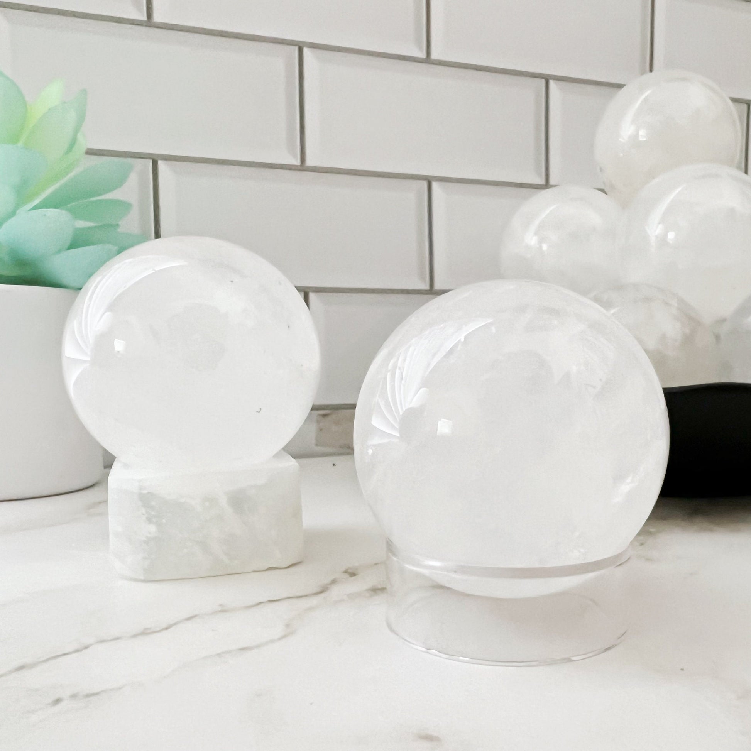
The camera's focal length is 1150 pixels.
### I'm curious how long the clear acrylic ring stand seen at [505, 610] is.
Tip to tip, the clear acrylic ring stand seen at [505, 610] measures about 4.9 centimeters.

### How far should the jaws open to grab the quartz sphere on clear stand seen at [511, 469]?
For the quartz sphere on clear stand seen at [511, 469], the width is 6.1 centimeters.

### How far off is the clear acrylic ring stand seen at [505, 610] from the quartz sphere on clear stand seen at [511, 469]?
As the crow flies, the quartz sphere on clear stand seen at [511, 469] to the clear acrylic ring stand seen at [505, 610] is 3.5 centimeters.

